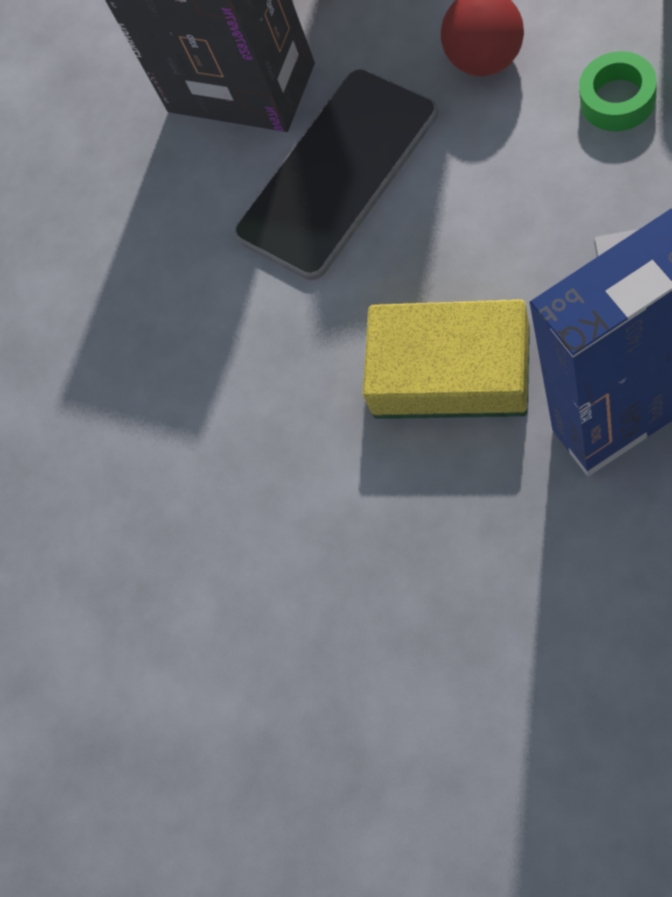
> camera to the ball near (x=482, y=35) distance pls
87.6 centimetres.
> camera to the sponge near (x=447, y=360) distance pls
81.0 centimetres.
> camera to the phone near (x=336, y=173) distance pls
91.1 centimetres.
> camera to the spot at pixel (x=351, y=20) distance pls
96.7 centimetres.
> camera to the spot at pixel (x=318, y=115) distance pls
93.2 centimetres.
